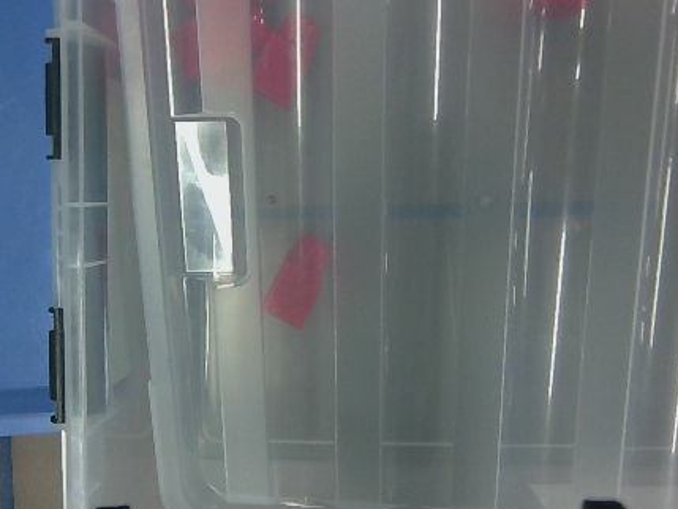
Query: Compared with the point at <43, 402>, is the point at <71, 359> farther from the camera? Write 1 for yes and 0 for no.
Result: 0
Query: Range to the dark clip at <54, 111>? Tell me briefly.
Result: It's roughly 0.311 m from the lens.
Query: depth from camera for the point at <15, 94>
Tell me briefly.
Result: The point at <15, 94> sits about 0.476 m away.
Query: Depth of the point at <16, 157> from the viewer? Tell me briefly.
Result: 0.480 m.
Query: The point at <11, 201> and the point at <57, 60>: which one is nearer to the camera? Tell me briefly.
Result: That would be the point at <57, 60>.
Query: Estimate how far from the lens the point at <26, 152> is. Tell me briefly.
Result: It's about 0.480 m away.
